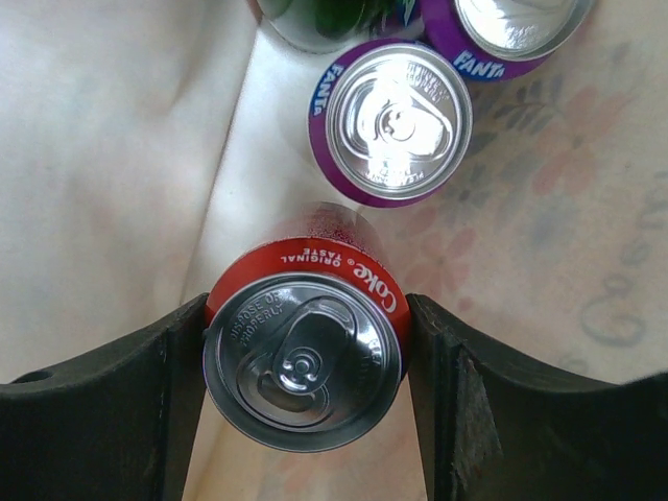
### Is the surface at (x=212, y=65) at a shallower depth than the surface at (x=363, y=330)?
No.

### Depth-wise, which is further back, the surface at (x=211, y=174) or the surface at (x=109, y=387)?
The surface at (x=211, y=174).

### Which one's nearer, the surface at (x=539, y=209) or the surface at (x=502, y=161)?
The surface at (x=539, y=209).

### What is the depth value of the surface at (x=254, y=20)? A rough figure will do.
23 centimeters.

### Measure the surface at (x=212, y=65) to the surface at (x=211, y=174), straight line. A rough figure will do.
7 centimeters.

### how far the surface at (x=254, y=20) from the surface at (x=363, y=330)
A rough figure will do.
20 centimeters.

